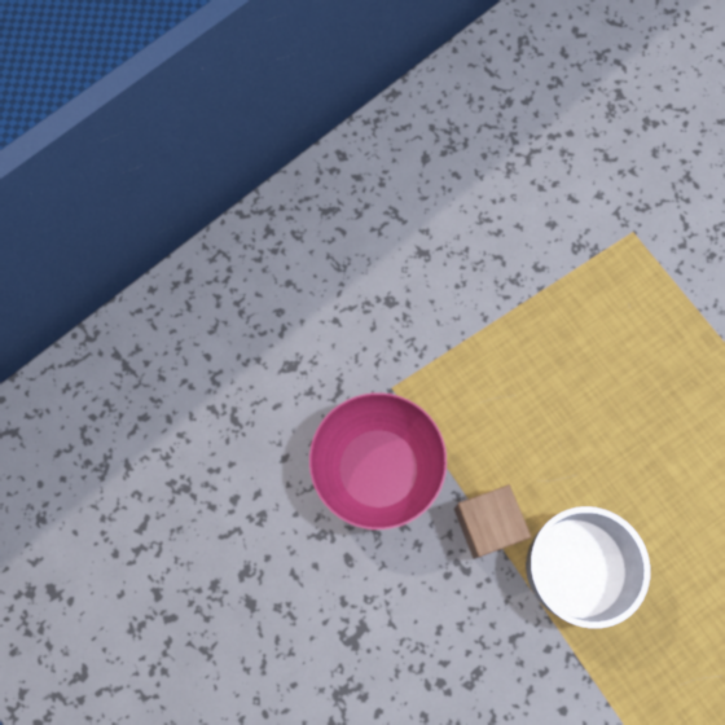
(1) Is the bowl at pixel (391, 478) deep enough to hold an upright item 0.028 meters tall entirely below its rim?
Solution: yep
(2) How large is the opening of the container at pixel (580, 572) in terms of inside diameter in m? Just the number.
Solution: 0.091
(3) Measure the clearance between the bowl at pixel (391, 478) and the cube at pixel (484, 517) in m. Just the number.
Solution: 0.019
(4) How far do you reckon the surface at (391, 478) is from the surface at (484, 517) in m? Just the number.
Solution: 0.101
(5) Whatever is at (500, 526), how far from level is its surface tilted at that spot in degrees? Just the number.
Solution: 0
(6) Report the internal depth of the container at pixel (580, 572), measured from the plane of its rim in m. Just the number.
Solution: 0.049
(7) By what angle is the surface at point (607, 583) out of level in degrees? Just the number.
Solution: 0
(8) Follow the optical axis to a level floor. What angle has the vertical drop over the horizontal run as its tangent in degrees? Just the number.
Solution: 74
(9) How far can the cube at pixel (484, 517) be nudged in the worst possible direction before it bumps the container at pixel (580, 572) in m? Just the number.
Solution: 0.004
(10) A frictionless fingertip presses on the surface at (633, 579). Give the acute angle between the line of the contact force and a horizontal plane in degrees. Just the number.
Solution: 4
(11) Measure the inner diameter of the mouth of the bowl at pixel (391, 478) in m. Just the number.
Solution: 0.118
